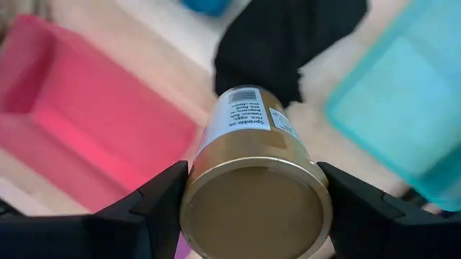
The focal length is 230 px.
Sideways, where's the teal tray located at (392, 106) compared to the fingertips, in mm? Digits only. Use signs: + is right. 198
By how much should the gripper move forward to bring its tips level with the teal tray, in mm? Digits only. 196
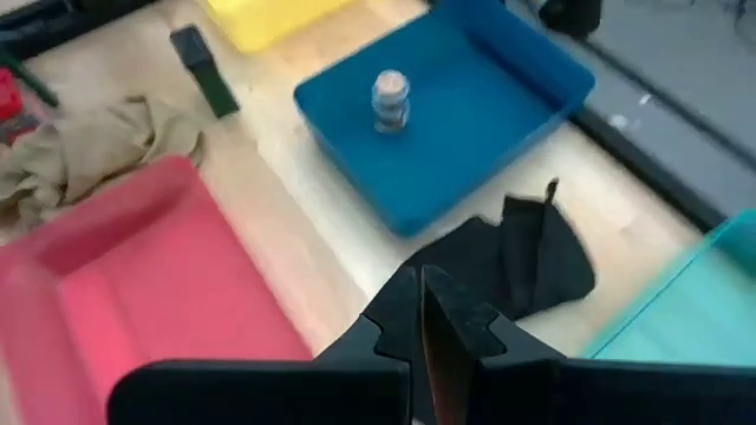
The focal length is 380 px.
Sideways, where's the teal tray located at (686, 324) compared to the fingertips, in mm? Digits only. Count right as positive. 264
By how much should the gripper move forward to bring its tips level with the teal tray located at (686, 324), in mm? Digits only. 188
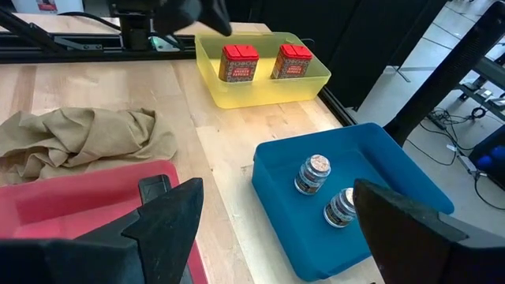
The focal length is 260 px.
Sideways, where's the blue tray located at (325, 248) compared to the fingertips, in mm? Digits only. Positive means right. 89
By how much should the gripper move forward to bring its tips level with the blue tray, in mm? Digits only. 180
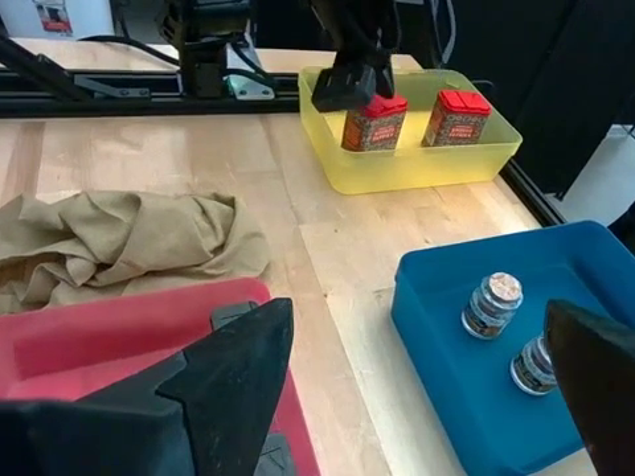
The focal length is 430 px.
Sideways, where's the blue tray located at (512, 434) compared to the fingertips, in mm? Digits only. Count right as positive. 100
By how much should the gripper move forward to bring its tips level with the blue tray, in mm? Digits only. 174
